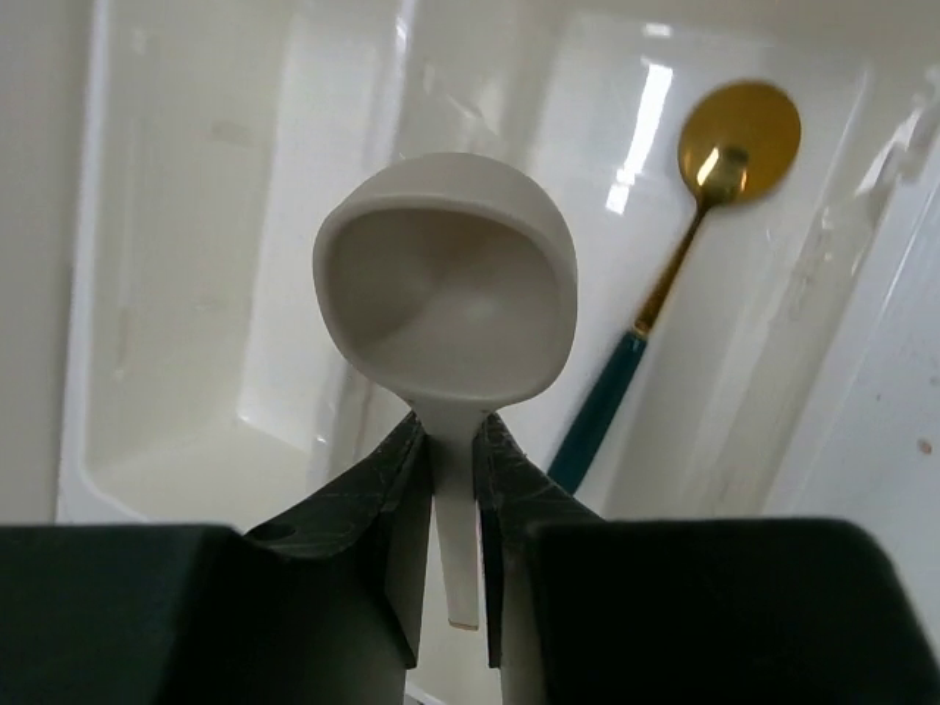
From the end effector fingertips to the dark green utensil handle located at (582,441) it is 4.5in.
